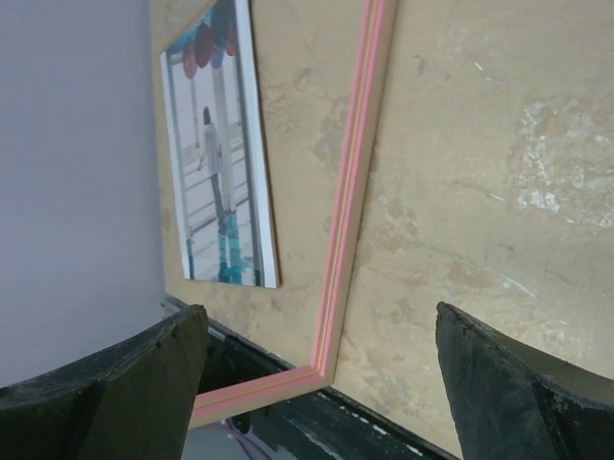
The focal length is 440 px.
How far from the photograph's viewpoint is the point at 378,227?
0.42 metres

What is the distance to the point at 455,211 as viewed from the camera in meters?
0.35

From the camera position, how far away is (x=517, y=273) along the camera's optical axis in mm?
316

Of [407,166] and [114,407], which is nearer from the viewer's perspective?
[114,407]

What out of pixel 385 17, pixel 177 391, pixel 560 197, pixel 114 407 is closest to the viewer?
pixel 114 407

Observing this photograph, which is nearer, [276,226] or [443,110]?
[443,110]

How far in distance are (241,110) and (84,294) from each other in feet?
1.60

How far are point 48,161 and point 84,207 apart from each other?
95 millimetres

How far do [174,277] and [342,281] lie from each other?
1.622ft

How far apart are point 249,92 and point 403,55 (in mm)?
249

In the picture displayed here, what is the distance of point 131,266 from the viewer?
0.88m

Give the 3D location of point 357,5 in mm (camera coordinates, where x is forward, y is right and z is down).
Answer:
(416, 48, -211)

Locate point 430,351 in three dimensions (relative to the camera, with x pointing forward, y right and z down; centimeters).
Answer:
(38.6, 10.9, 10.8)

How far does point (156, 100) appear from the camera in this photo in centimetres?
83.8

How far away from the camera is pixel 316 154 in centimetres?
48.4

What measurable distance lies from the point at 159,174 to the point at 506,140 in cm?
70.1

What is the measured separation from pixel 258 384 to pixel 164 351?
364 mm

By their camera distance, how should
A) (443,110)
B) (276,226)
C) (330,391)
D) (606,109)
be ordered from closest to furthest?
(606,109) → (443,110) → (330,391) → (276,226)

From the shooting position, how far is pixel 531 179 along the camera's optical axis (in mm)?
302

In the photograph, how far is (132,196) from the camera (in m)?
0.86

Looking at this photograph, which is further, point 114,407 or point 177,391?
point 177,391

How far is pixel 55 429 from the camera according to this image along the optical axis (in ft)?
0.21

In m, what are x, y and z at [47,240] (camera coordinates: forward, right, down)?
(0.781, -0.450, 0.019)
